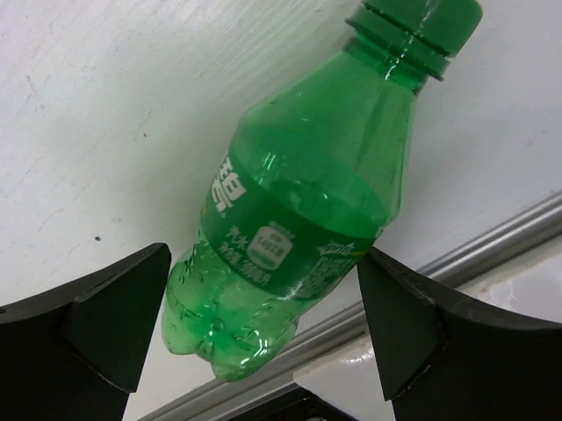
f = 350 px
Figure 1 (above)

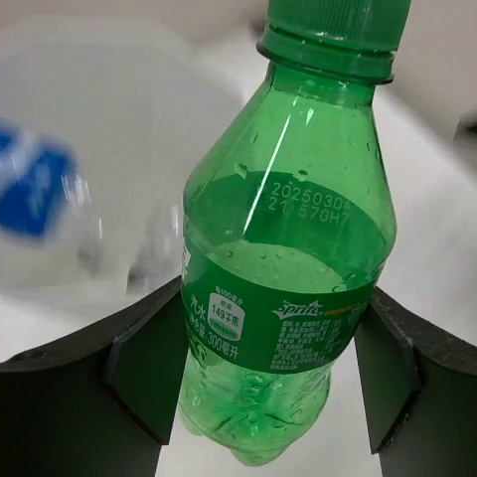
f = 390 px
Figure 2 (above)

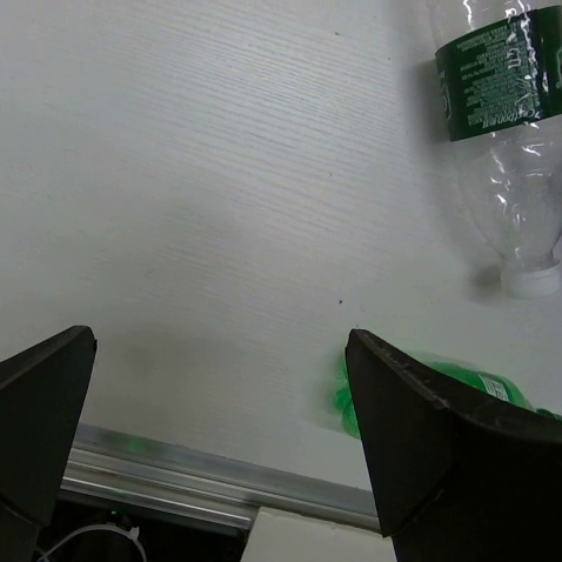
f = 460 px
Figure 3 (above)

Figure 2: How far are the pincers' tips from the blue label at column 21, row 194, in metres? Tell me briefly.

Around 0.162 m to the blue label at column 21, row 194.

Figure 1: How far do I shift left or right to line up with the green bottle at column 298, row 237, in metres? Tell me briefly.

For the green bottle at column 298, row 237: 0.013 m right.

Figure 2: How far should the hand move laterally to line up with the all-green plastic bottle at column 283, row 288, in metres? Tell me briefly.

Maybe 0.005 m right.

